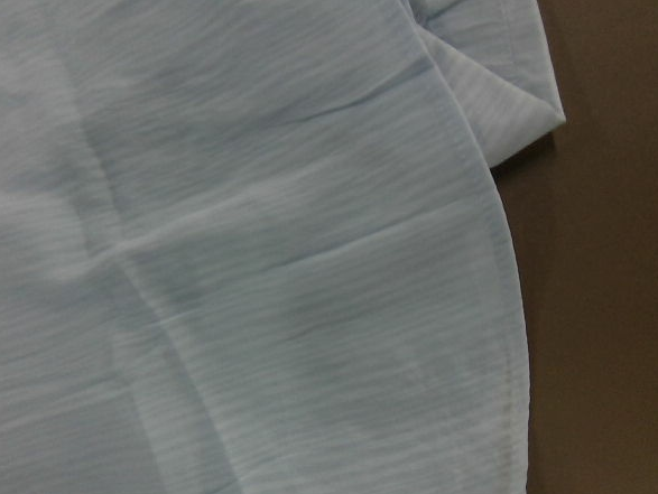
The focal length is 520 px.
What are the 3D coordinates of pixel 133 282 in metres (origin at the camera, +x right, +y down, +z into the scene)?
(-0.087, 0.016, 0.233)

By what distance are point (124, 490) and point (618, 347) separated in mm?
219

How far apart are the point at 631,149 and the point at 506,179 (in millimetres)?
49

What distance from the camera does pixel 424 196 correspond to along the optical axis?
8.30 inches

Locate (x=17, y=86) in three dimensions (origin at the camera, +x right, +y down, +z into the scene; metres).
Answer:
(-0.149, -0.077, 0.248)

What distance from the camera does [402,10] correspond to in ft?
0.705

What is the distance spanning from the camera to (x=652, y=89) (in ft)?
0.662

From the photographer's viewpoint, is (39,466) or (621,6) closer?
(621,6)

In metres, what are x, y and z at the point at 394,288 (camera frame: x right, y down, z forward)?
(0.027, 0.017, 0.215)

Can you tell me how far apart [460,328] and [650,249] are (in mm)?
79

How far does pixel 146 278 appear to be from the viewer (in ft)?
0.762

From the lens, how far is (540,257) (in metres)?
0.208

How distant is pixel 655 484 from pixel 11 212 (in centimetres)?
30.1

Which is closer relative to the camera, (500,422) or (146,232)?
(500,422)

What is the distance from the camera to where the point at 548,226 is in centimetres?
20.8

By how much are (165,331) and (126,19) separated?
0.474 feet

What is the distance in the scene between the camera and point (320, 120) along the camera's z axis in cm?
22.2

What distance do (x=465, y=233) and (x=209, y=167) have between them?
0.115 meters

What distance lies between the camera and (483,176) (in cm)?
20.5

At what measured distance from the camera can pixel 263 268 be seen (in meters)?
0.225

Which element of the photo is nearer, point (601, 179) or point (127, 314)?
point (601, 179)
